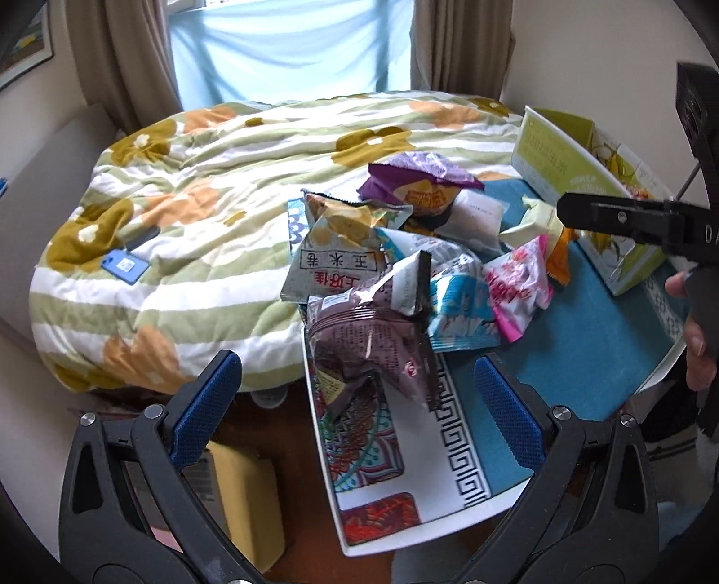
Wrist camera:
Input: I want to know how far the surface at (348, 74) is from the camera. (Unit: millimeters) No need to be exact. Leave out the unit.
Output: 1188
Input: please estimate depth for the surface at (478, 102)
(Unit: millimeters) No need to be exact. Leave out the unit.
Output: 1132
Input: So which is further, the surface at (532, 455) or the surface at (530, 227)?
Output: surface at (530, 227)
